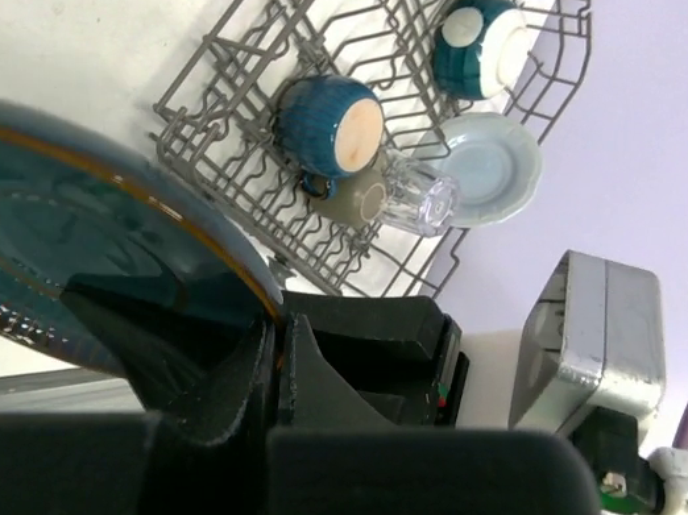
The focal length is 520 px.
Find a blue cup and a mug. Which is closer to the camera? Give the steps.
Blue cup: pixel (328, 124), depth ≈ 40.1 cm
Mug: pixel (357, 200), depth ≈ 48.5 cm
Compare the depths: 40.1 < 48.5
Answer: blue cup
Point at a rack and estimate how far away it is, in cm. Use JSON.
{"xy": [340, 7], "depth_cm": 44.4}
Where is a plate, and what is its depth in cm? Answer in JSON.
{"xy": [493, 163], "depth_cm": 60.5}
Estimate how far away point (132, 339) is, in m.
0.171
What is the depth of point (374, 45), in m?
0.497
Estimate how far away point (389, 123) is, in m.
0.572
